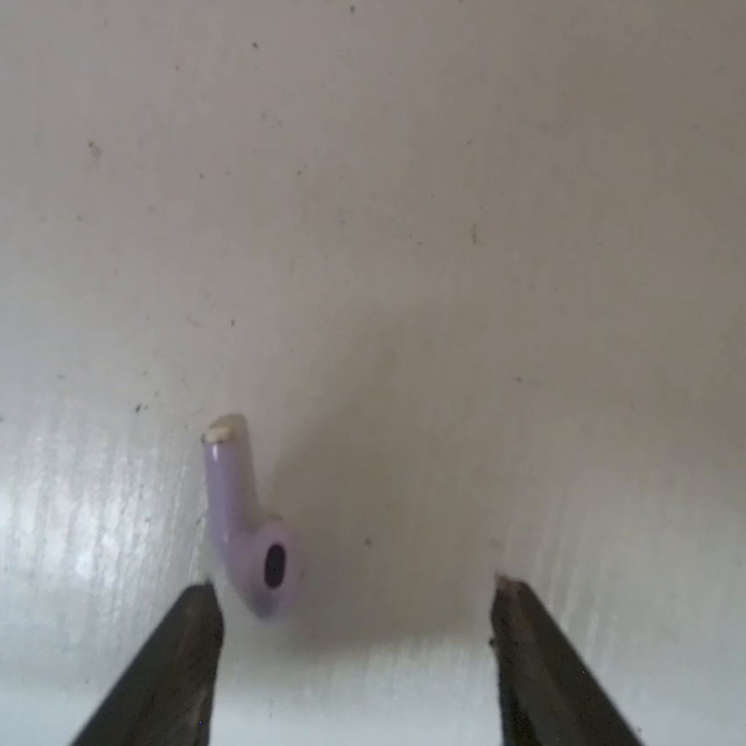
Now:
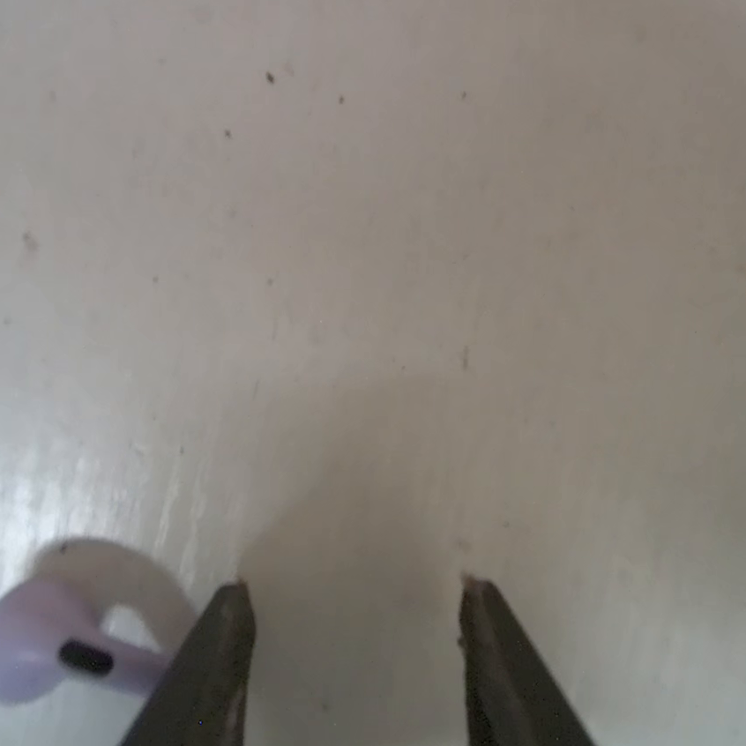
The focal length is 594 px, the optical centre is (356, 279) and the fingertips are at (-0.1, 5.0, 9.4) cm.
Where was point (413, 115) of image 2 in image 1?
[416, 19]
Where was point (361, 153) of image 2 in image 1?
[372, 56]
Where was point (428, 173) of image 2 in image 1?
[432, 70]
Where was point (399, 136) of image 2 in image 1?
[405, 38]
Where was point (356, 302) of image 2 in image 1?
[375, 190]
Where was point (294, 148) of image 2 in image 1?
[313, 55]
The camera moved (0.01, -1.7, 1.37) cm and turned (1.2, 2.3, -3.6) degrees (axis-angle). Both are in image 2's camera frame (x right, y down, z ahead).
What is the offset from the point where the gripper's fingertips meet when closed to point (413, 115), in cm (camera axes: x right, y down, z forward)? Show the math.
Match in image 1: (416, 19)
Lens distortion: small, but non-square pixels can throw off triangulation
Estimated depth ~ 9.9 cm
Right of the camera ~ 0.9 cm
Down from the camera ~ -2.6 cm
Offset = (right, down, depth) - fingertips = (0.9, -2.6, 9.9) - (-0.1, 5.0, 9.4) = (1.0, -7.6, 0.5) cm
Between the fingers? no
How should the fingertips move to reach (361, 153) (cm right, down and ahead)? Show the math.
Match in image 1: (372, 56)
Lens distortion: small, but non-square pixels can throw off triangulation
Estimated depth ~ 9.8 cm
Right of the camera = (x - centre x) * depth / focal length = (361 - 356) * 9.8 / 594 = 0.1 cm
Down from the camera = (y - centre y) * depth / focal length = (153 - 279) * 9.8 / 594 = -2.1 cm
Offset = (right, down, depth) - fingertips = (0.1, -2.1, 9.8) - (-0.1, 5.0, 9.4) = (0.2, -7.1, 0.4) cm
Between the fingers? no
